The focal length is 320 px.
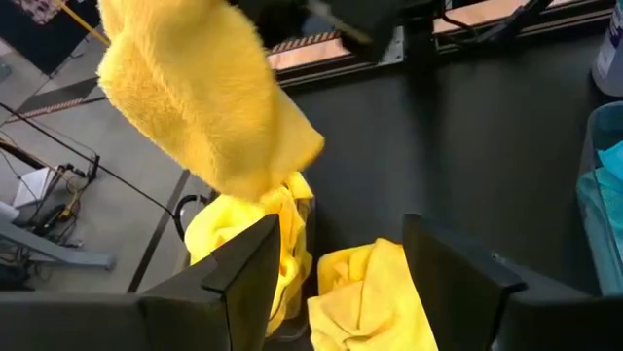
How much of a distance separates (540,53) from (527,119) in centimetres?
15.6

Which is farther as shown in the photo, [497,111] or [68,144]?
[68,144]

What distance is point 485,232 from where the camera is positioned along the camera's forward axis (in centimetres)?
38.4

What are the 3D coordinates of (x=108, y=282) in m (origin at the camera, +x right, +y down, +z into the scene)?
(-1.113, 0.559, 1.690)

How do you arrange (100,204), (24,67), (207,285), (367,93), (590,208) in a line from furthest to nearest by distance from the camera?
(24,67) → (100,204) → (367,93) → (590,208) → (207,285)

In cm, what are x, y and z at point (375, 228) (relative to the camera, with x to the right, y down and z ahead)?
(8.5, 6.9, 43.9)

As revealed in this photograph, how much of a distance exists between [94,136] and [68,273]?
4.730 feet

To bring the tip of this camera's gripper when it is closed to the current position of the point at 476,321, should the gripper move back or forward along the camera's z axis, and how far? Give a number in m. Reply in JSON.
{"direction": "back", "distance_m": 0.042}

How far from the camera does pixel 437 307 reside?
83mm

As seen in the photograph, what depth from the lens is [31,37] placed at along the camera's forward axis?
12.713 ft

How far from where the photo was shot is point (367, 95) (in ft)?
2.008

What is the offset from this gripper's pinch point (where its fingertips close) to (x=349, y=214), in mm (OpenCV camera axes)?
(42, 34, 356)

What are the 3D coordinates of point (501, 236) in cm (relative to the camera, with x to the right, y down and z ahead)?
(22.4, 6.9, 37.4)

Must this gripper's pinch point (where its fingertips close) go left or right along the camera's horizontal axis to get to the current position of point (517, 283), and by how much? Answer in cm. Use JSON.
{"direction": "right", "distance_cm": 2.9}

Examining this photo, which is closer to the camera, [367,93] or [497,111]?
[497,111]

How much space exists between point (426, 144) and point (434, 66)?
7.68 inches

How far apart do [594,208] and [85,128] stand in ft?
11.966

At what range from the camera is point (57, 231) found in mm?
2089

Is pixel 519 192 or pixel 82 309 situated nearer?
pixel 82 309

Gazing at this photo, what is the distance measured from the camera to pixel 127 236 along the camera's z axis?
186.3cm

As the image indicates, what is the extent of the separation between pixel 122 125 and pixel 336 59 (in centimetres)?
269.3

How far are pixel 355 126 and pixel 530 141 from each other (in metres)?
0.268

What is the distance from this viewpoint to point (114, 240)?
1.885 metres

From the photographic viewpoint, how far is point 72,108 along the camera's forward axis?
131.39 inches

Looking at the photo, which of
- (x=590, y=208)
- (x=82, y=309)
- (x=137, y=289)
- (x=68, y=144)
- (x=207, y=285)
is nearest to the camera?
(x=82, y=309)

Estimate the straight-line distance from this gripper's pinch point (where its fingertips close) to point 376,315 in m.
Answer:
0.258

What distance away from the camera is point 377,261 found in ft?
1.213
